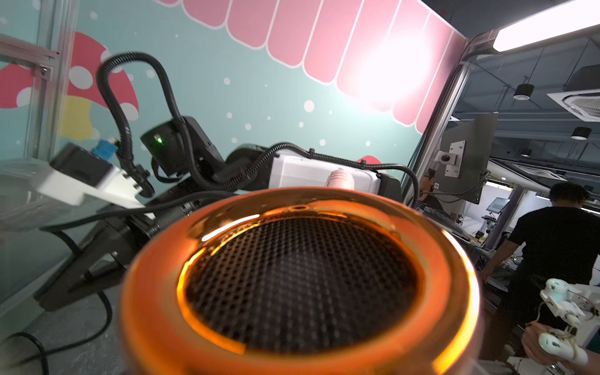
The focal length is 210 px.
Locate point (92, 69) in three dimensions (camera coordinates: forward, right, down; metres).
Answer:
(0.493, -0.496, -0.248)

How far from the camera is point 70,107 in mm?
501

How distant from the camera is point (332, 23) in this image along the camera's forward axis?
56.7 cm

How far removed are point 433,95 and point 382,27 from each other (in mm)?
266

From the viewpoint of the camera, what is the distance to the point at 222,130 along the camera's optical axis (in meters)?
0.58

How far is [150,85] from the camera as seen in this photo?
524mm

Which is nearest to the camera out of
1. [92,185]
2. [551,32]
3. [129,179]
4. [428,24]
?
[92,185]

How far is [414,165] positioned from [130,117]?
85.5 centimetres

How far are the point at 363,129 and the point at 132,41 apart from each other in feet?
2.09

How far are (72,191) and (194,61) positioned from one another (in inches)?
18.12

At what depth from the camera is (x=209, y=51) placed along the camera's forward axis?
1.738 feet

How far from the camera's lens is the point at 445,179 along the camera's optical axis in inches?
29.60

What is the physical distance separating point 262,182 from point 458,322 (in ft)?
0.88

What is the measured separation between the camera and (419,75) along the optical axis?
2.167 ft

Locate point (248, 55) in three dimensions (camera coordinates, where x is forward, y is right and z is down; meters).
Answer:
(0.548, -0.142, -0.310)

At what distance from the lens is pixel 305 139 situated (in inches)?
24.94

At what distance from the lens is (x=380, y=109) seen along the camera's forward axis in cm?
65.8

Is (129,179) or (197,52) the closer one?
(129,179)

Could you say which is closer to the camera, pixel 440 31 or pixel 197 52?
pixel 197 52

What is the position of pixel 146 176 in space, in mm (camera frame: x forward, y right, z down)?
(243, -182, -6)

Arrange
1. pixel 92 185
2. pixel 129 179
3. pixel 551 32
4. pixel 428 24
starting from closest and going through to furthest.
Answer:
1. pixel 92 185
2. pixel 129 179
3. pixel 551 32
4. pixel 428 24

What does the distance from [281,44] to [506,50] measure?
595mm

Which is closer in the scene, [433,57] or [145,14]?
[145,14]
